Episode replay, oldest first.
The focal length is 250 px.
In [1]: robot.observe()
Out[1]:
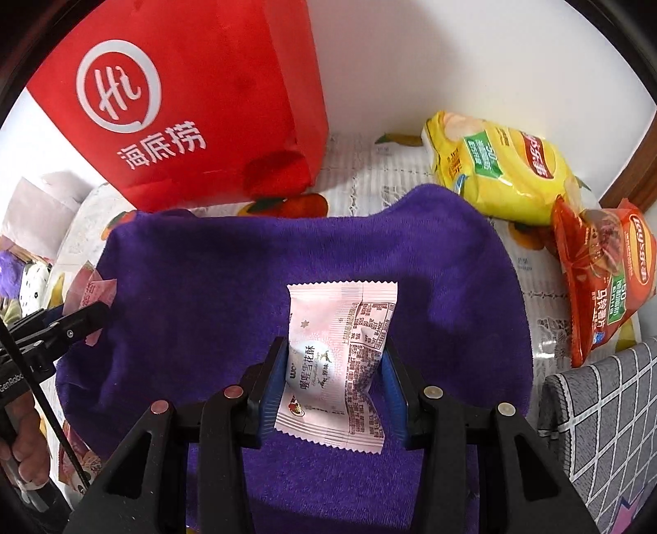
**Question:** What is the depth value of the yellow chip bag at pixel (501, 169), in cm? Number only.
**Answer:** 15.0

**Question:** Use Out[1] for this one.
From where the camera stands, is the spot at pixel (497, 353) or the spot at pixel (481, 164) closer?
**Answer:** spot at pixel (497, 353)

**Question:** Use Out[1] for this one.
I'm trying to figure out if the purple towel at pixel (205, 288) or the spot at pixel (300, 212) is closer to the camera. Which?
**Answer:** purple towel at pixel (205, 288)

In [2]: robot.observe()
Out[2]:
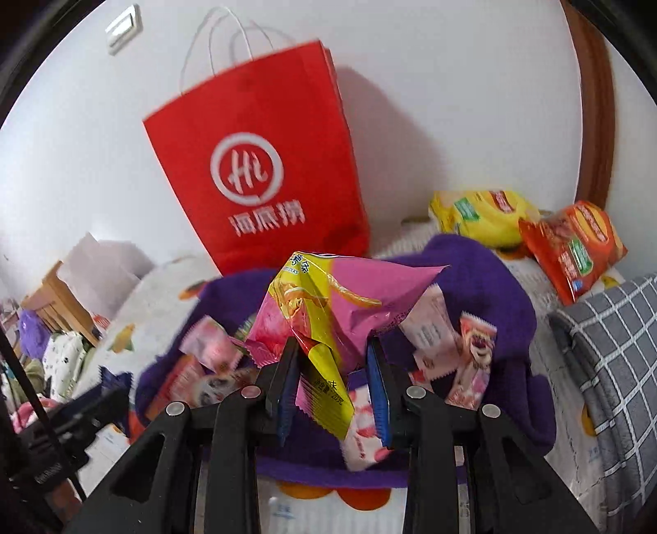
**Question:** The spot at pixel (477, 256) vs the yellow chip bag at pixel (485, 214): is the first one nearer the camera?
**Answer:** Yes

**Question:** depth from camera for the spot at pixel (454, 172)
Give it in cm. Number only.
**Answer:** 34.6

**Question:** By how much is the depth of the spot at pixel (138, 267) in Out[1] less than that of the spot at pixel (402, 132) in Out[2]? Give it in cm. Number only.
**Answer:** 12.8

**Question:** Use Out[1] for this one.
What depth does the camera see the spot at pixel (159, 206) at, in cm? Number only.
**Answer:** 21.5

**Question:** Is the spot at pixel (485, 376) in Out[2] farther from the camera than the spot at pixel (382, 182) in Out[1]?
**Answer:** No

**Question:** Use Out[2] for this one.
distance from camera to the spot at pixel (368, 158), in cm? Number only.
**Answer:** 34.6

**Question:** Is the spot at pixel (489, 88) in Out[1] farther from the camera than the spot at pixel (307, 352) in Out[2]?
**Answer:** Yes

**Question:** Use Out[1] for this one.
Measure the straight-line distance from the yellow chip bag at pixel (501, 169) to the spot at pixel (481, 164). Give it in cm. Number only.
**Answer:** 2.1

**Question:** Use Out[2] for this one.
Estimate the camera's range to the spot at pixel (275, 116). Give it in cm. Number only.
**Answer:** 20.7

